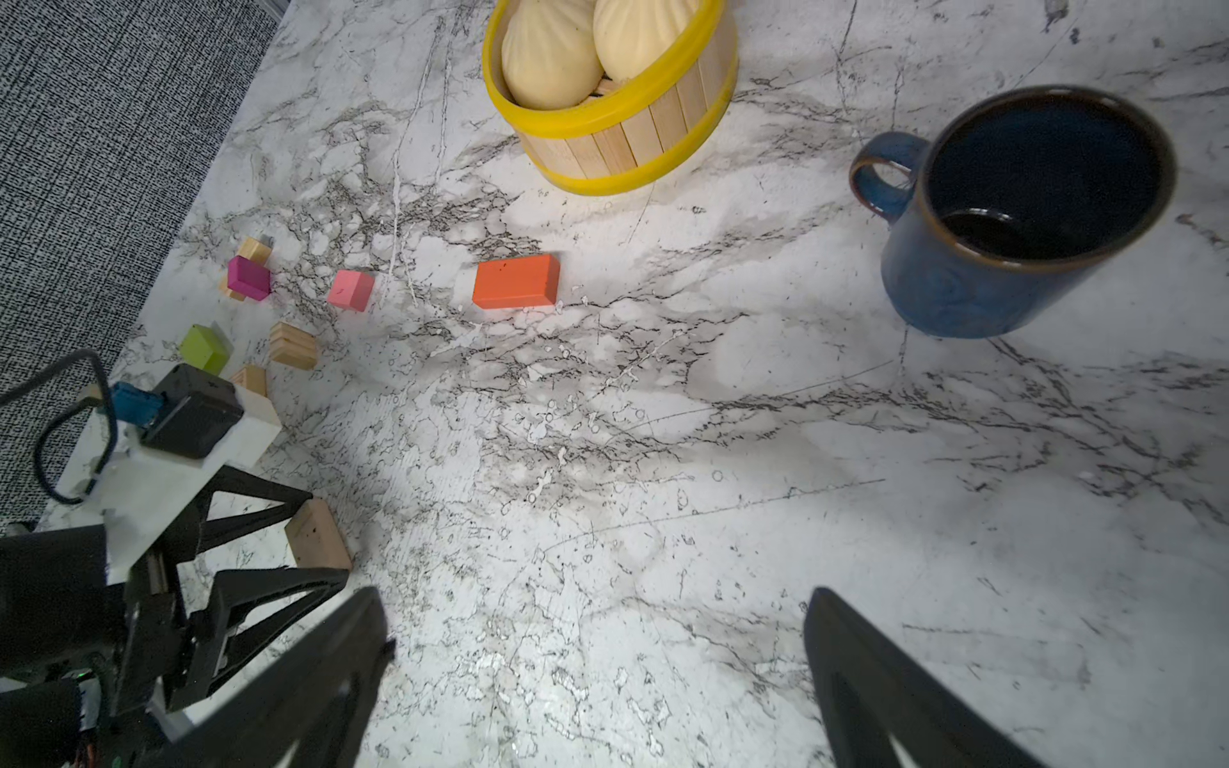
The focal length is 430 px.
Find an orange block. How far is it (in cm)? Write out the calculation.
Location: (517, 282)
Edges: (514, 259), (518, 307)
Span in the image = sqrt((518 - 514)^2 + (307 - 259)^2) = 48 px
Physical span: about 3.3 cm
Depth = focal length * physical span / span in the image = 430 * 3.3 / 48 = 29.6 cm
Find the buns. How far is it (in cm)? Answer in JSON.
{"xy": [549, 53], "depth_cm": 27.2}
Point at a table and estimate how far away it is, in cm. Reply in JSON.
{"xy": [664, 466], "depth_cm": 23.9}
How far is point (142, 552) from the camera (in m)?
0.218
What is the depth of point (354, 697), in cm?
8.3
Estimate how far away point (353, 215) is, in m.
0.411
